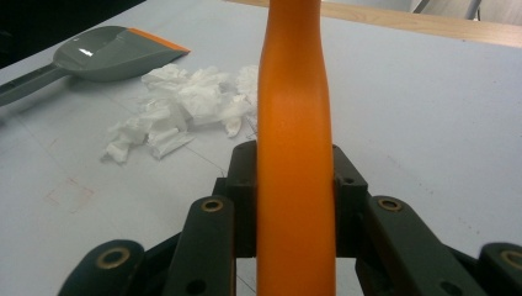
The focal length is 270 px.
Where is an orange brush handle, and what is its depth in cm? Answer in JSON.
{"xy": [296, 215], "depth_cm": 7.5}
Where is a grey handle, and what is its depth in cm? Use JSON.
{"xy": [27, 83], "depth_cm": 34.2}
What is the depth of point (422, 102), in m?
0.26
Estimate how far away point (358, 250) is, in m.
0.08
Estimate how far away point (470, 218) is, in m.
0.18
